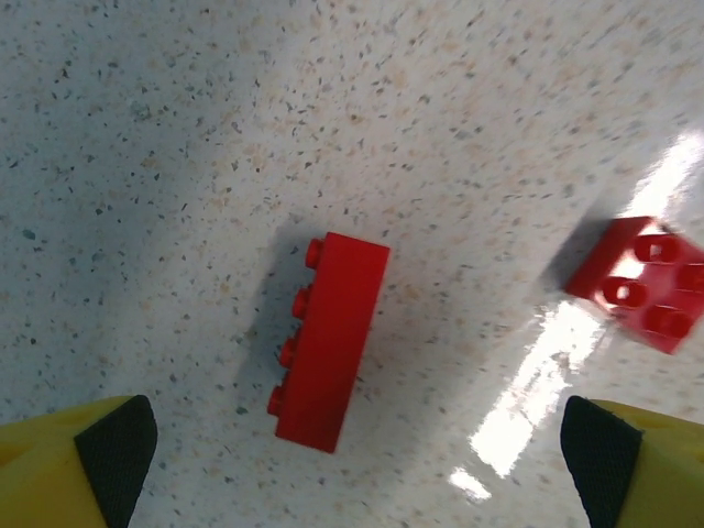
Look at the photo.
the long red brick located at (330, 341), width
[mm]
21 millimeters
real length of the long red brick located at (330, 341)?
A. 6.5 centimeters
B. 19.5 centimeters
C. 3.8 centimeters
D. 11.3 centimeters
A
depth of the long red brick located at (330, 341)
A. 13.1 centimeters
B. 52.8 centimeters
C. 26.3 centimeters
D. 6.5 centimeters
A
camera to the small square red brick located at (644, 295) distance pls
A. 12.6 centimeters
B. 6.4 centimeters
A
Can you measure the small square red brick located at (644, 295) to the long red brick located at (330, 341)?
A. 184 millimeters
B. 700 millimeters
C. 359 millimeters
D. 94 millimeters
D
